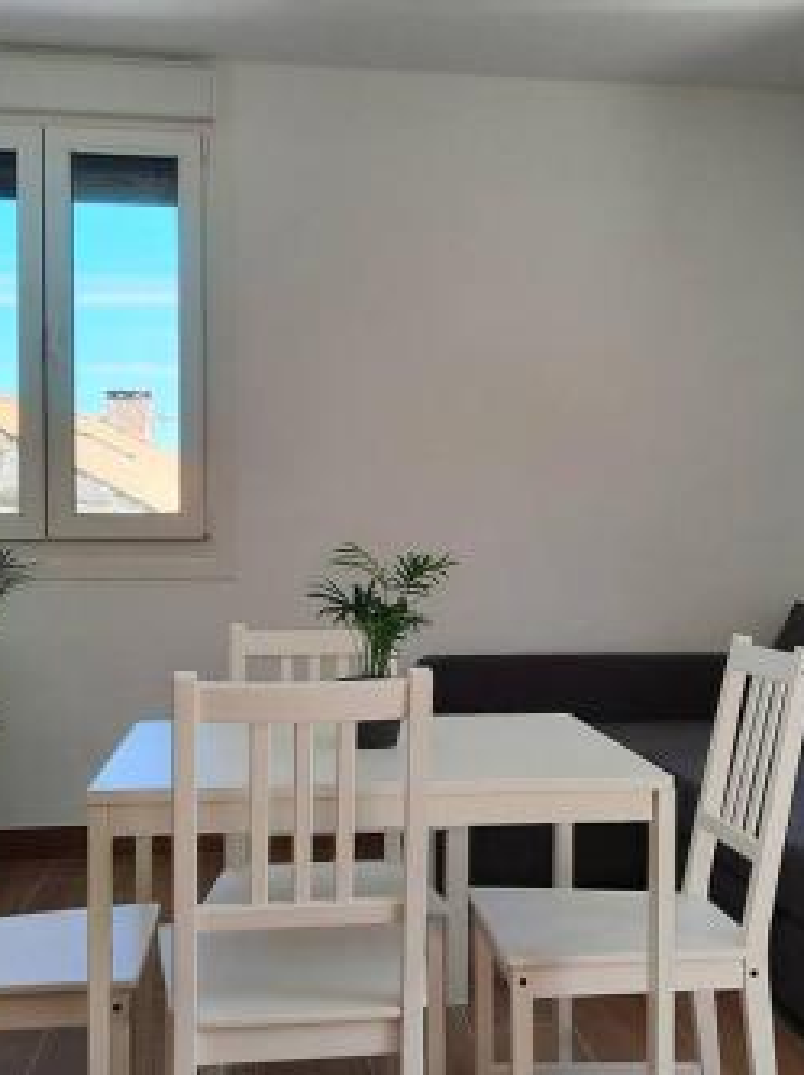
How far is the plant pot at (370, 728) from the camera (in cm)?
210.2
